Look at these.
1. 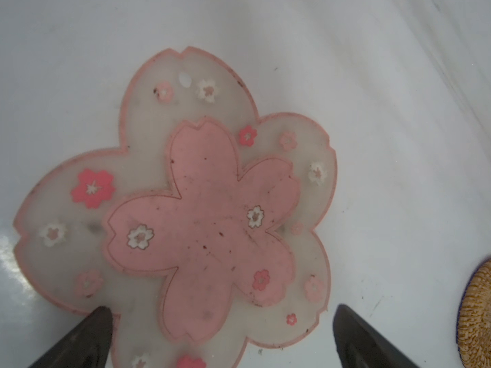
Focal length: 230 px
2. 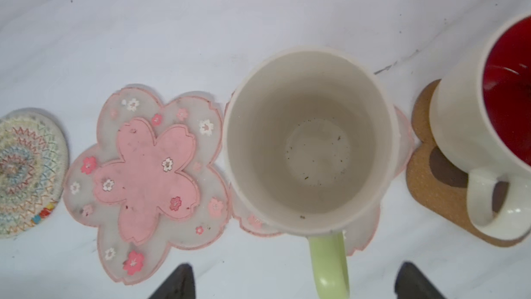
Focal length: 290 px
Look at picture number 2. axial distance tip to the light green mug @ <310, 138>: 5.6 inches.
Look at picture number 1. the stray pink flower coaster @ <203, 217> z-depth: 4.4 inches.
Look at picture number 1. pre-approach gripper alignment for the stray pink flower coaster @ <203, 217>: Left by 0.3 inches, up by 1.0 inches.
